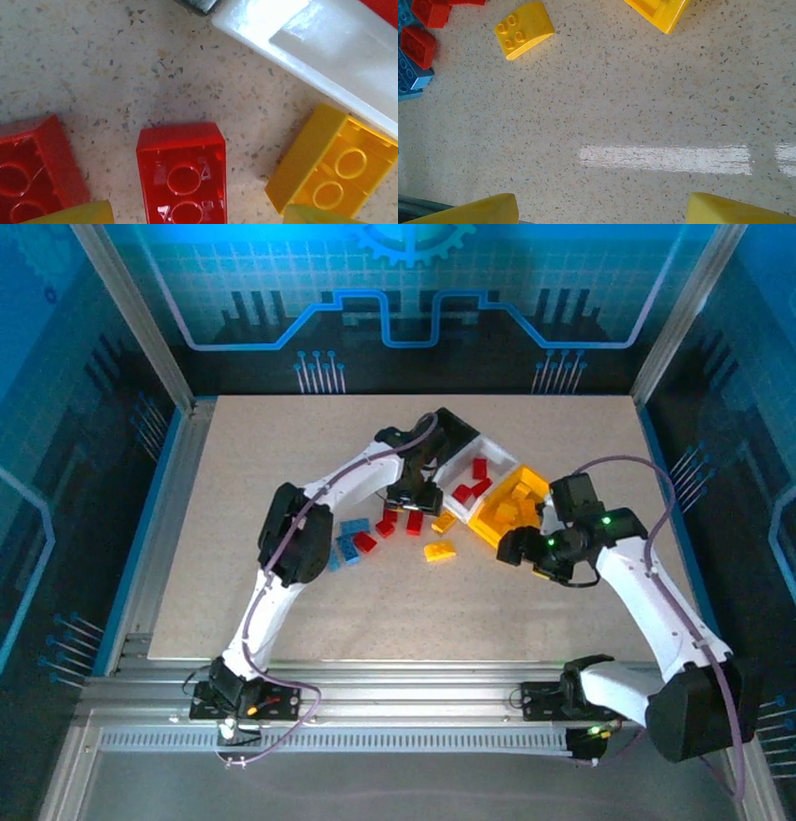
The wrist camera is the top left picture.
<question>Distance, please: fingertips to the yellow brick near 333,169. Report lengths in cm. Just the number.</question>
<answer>5.8</answer>
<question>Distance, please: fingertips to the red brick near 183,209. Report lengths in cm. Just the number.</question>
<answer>1.6</answer>
